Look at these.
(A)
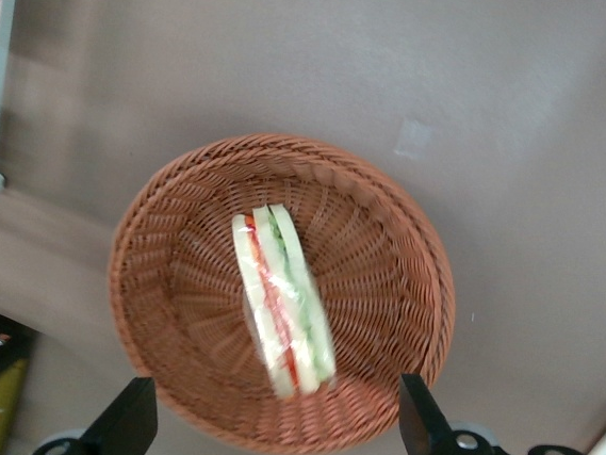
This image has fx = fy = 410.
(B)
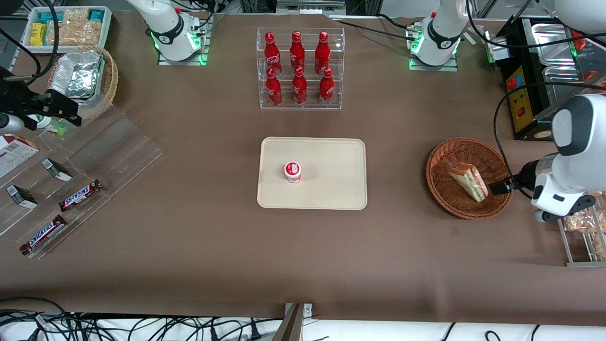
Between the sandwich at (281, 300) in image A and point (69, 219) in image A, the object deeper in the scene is point (69, 219) in image A.
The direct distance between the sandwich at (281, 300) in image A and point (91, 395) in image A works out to 30.5 centimeters.
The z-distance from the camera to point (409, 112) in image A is 34.8 centimeters.
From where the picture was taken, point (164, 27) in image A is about 35.2 centimeters away.
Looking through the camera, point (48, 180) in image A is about 40.0 centimeters away.
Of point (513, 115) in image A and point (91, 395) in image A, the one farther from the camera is point (91, 395) in image A.
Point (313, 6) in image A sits 33.5 centimeters from the camera.
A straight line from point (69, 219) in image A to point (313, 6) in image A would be 30.4 centimeters long.
